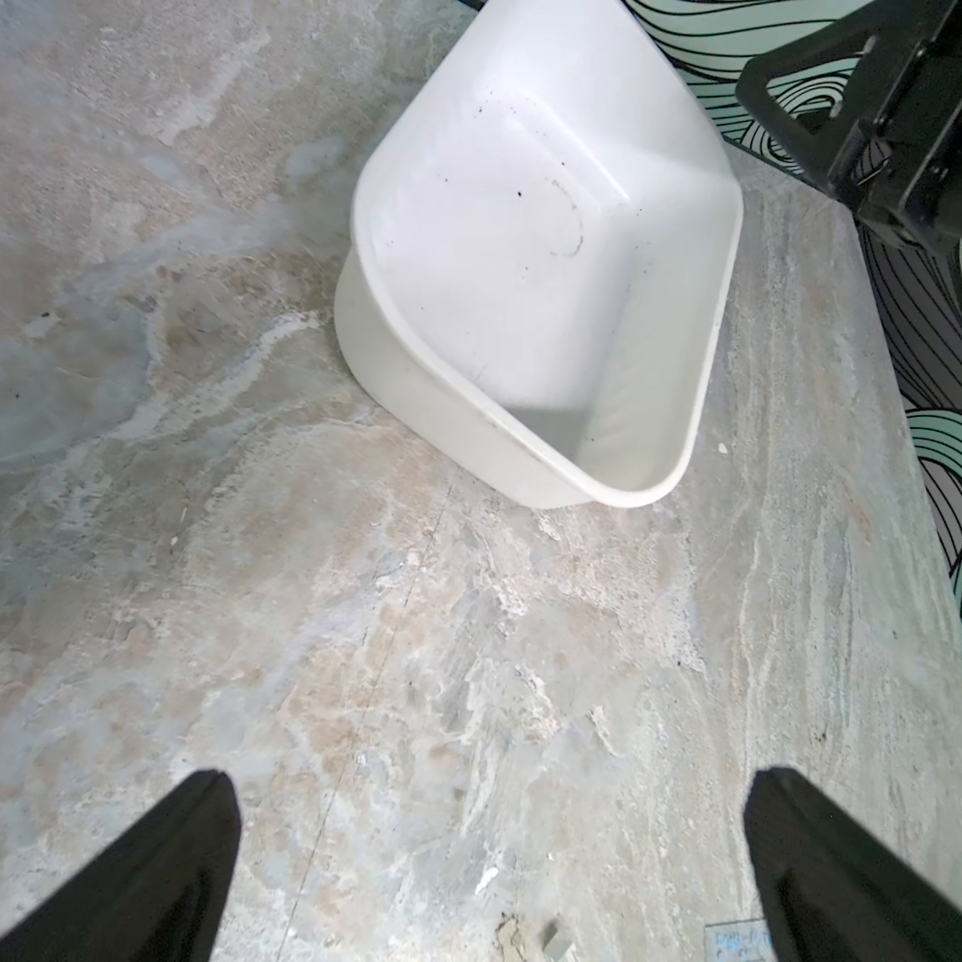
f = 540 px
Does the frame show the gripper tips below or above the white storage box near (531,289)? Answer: below
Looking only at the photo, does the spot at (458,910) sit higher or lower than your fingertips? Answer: lower
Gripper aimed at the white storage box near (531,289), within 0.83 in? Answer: no
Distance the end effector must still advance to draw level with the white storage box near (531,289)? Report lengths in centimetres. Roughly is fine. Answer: around 25 cm
